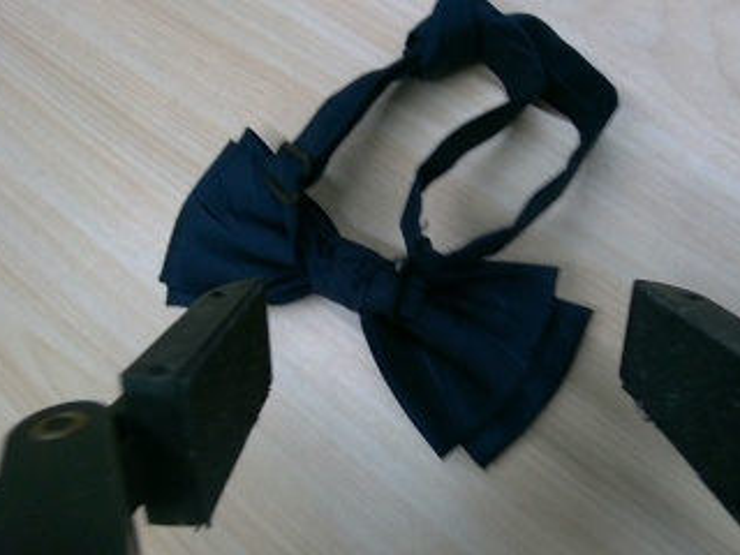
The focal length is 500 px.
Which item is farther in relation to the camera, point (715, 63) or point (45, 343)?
point (45, 343)

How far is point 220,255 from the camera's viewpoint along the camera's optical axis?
145 mm

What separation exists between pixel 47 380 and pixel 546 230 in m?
0.166

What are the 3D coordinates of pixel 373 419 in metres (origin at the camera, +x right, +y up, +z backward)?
(0.001, -0.039, -0.139)

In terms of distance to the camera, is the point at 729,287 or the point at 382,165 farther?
the point at 382,165

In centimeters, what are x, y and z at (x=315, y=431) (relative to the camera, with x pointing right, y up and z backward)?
(-1.5, -4.4, -14.3)

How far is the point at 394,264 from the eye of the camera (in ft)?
0.427

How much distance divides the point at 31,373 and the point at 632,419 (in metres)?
0.187

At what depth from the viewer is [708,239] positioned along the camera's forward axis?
4.61 inches

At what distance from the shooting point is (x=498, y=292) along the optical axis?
0.125 m

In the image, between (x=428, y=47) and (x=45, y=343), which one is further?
(x=45, y=343)

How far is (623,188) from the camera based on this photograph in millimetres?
124

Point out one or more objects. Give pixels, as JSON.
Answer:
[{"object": "dark navy bow tie", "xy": [398, 287]}]

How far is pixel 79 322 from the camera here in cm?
17.1

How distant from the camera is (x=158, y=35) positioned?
170mm

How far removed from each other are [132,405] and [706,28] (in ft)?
0.490

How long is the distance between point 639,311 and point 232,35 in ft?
0.473

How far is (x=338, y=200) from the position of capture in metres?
0.147
